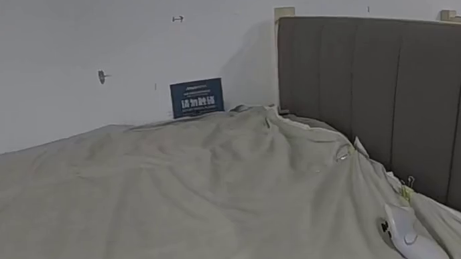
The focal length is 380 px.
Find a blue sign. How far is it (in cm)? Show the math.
Pixel: (191, 98)
Opposite edges: (171, 102), (222, 94)
Size in the image = sqrt((222 - 171)**2 + (102 - 94)**2) = 52 px
Actual size ~ 17.4 cm
Distance from the camera = focal length * actual size / size in the image = 380 * 17.4 / 52 = 127.2 cm
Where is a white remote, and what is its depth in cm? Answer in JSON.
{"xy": [411, 241], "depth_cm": 47.0}
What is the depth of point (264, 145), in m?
0.874
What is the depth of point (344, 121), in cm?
83.1
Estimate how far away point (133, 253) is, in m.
0.546
